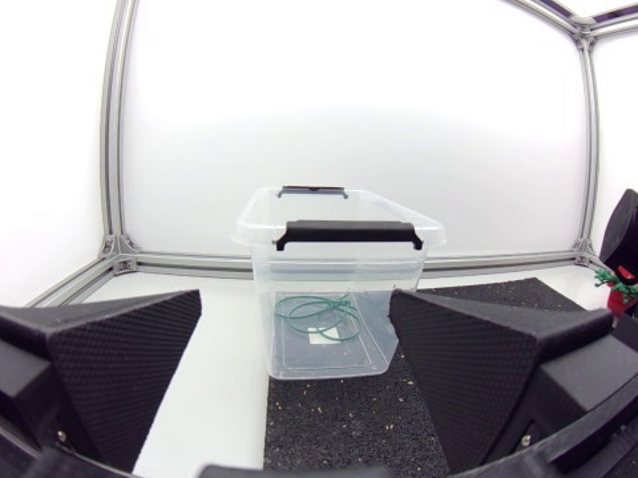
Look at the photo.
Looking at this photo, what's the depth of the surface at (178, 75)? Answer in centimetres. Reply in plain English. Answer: The surface at (178, 75) sits 52.0 cm from the camera.
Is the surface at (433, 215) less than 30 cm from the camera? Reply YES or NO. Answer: NO
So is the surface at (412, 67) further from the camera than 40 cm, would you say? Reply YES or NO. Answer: YES
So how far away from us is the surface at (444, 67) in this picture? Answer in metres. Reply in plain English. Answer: Along the camera's viewing axis, the surface at (444, 67) is 0.570 m out.
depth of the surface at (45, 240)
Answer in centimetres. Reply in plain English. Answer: Along the camera's viewing axis, the surface at (45, 240) is 34.8 cm out.
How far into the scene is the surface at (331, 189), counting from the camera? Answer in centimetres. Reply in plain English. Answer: Along the camera's viewing axis, the surface at (331, 189) is 50.3 cm out.
